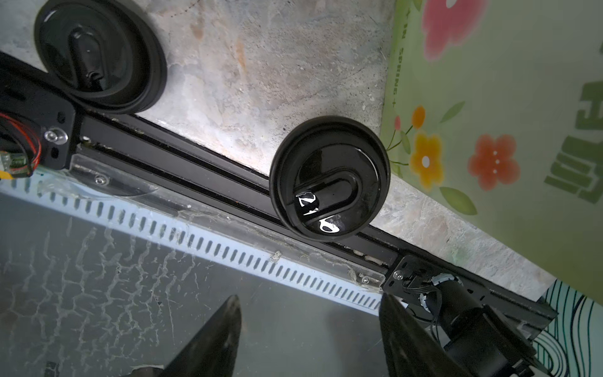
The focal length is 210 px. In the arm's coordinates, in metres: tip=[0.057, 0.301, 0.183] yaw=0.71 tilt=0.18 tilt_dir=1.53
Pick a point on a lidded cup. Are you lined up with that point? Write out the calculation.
Lidded cup: at (329, 178)
Going straight down, the gripper lands at: (297, 230)
Error right in the image ~ 0.022 m
Error up in the image ~ 0.036 m
Image right, in the arm's axes = (cos(yaw), sin(yaw)) = (cos(0.71), sin(0.71)) = (0.758, 0.652)
Image up, in the arm's axes = (-sin(yaw), cos(yaw)) = (-0.652, 0.758)
Move = error right * image right + error up * image up = 0.022 * (0.758, 0.652) + 0.036 * (-0.652, 0.758) = (-0.007, 0.042) m
Goal = tip + move = (0.057, 0.301) + (-0.007, 0.042) = (0.050, 0.343) m
Distance to move = sqrt((-0.007)**2 + 0.042**2) = 0.043 m
Lined up (within 0.02 m)? 0.043 >= 0.02, so no
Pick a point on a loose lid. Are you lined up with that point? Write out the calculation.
Loose lid: at (98, 55)
Going straight down, the gripper lands at: (297, 230)
Error right in the image ~ -0.158 m
Error up in the image ~ 0.115 m
Image right, in the arm's axes = (cos(yaw), sin(yaw)) = (cos(0.71), sin(0.71)) = (0.758, 0.652)
Image up, in the arm's axes = (-sin(yaw), cos(yaw)) = (-0.652, 0.758)
Move = error right * image right + error up * image up = -0.158 * (0.758, 0.652) + 0.115 * (-0.652, 0.758) = (-0.195, -0.016) m
Goal = tip + move = (0.057, 0.301) + (-0.195, -0.016) = (-0.138, 0.285) m
Distance to move = sqrt((-0.195)**2 + (-0.016)**2) = 0.196 m
Lined up (within 0.02 m)? 0.196 >= 0.02, so no
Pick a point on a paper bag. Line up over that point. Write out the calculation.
Paper bag: at (490, 98)
Going straight down, the gripper lands at: (297, 230)
Error right in the image ~ 0.104 m
Error up in the image ~ 0.084 m
Image right, in the arm's axes = (cos(yaw), sin(yaw)) = (cos(0.71), sin(0.71)) = (0.758, 0.652)
Image up, in the arm's axes = (-sin(yaw), cos(yaw)) = (-0.652, 0.758)
Move = error right * image right + error up * image up = 0.104 * (0.758, 0.652) + 0.084 * (-0.652, 0.758) = (0.024, 0.131) m
Goal = tip + move = (0.057, 0.301) + (0.024, 0.131) = (0.081, 0.432) m
Distance to move = sqrt(0.024**2 + 0.131**2) = 0.133 m
Lined up before the move (within 0.02 m)? 0.133 >= 0.02, so no
